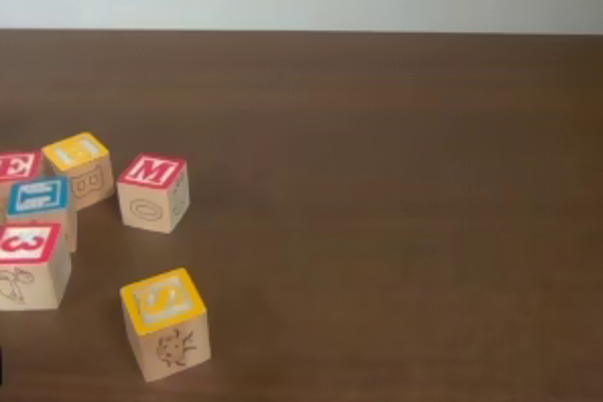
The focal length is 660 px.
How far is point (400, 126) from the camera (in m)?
0.482
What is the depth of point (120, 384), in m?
0.287
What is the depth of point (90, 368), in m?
0.294
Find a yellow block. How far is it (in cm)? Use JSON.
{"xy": [161, 297], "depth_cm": 29.1}
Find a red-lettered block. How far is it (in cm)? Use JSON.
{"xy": [27, 264], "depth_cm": 31.0}
